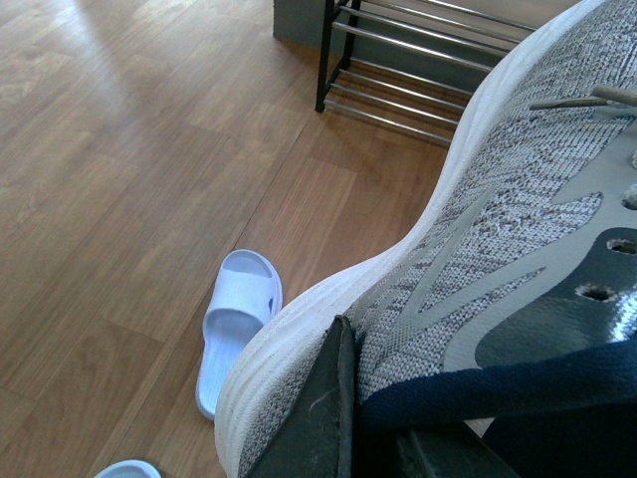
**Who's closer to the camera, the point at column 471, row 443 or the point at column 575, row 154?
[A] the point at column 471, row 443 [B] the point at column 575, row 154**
A

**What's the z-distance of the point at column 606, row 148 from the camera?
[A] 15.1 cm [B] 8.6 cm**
B

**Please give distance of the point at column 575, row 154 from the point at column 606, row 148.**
0.6 cm

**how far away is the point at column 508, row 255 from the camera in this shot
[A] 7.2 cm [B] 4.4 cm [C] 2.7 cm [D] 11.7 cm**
A

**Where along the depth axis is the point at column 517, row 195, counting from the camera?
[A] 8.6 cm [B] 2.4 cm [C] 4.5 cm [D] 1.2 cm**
A

